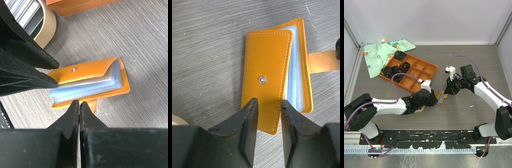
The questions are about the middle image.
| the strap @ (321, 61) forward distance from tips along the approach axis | 3.5 cm |
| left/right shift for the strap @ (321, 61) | Right by 5.4 cm |
